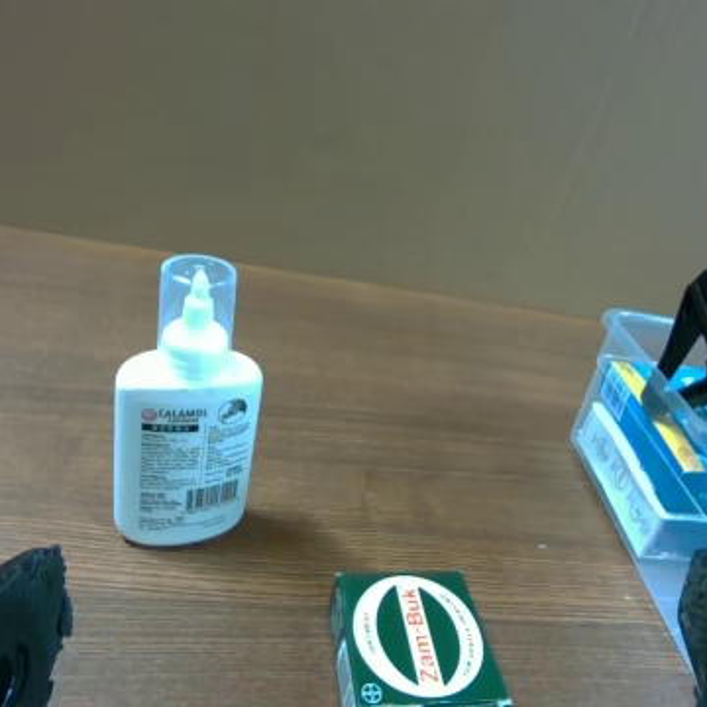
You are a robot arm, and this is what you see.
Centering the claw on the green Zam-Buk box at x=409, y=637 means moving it 1.4 centimeters to the right and 14.8 centimeters down.
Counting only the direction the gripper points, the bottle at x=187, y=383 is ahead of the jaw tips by 15.9 centimeters.
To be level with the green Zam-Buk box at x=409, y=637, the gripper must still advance 11.4 centimeters.
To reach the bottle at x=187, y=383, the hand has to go left.
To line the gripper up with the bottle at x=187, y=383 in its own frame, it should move 7.8 centimeters to the left and 5.4 centimeters down.
